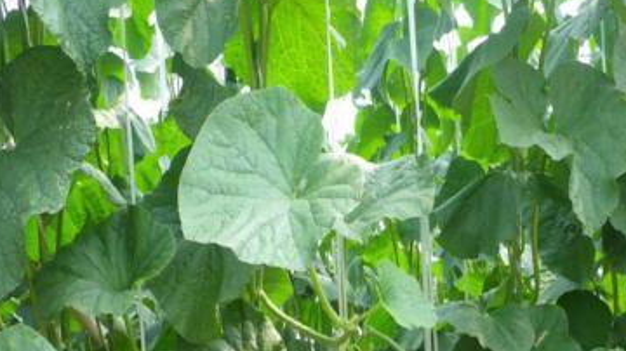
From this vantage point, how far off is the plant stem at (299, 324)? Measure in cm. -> 170.9 cm
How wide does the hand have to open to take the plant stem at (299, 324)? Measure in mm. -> 9 mm
